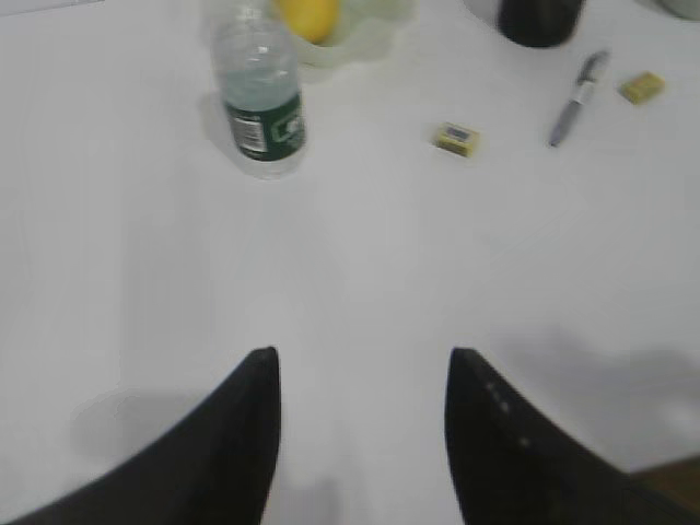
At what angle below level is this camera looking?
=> 59 degrees
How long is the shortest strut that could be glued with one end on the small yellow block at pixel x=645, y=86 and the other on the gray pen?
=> 0.8 in
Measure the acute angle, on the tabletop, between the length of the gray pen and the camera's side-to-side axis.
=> 60 degrees
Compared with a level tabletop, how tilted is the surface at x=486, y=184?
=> 0 degrees
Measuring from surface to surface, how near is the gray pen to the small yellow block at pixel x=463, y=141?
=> 2.4 in
